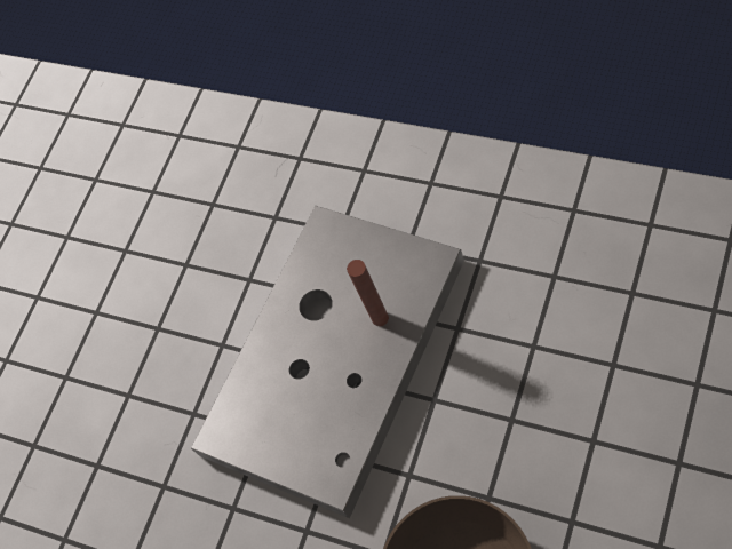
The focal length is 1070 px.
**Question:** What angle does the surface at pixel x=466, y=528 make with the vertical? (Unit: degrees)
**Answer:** 90

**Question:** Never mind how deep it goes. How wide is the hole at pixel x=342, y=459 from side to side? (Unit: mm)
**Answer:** 8

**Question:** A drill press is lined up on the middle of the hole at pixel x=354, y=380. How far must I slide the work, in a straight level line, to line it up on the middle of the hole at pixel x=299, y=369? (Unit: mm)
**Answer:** 33

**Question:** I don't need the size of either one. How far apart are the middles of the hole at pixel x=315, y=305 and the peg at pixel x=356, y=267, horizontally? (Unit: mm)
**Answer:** 40

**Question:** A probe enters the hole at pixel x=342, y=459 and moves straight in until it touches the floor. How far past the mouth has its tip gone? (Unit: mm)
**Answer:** 4

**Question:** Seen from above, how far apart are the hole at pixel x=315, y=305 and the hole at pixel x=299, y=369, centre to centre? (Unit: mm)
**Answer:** 40

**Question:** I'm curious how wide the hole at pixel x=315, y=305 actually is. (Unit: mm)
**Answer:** 20

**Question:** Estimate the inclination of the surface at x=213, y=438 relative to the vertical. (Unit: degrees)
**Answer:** 90

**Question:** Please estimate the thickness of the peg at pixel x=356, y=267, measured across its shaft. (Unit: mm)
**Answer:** 10

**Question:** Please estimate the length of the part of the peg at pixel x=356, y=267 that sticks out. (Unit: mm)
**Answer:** 63

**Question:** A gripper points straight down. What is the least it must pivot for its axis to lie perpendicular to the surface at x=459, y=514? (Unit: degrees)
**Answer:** 65

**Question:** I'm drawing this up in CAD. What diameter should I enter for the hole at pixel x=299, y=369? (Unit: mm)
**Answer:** 12

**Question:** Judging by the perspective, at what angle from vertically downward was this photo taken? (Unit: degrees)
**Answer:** 29

